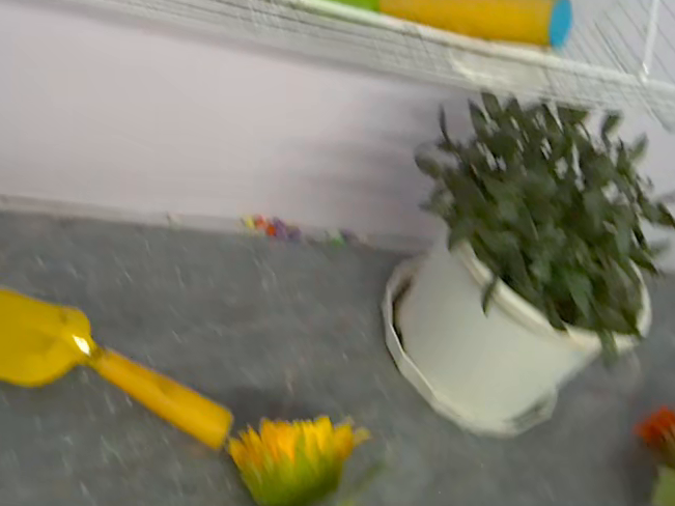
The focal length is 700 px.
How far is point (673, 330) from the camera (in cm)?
76.6
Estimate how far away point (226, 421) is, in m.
0.48
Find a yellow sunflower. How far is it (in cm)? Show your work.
Pixel: (290, 456)
Edge pixels: (245, 483), (356, 427)
Apparent size = sqrt((356 - 245)^2 + (483 - 427)^2) = 124 px
True size: about 7.9 cm
Depth = focal length * true size / apparent size = 700 * 7.9 / 124 = 44.6 cm
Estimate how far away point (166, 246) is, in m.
0.61
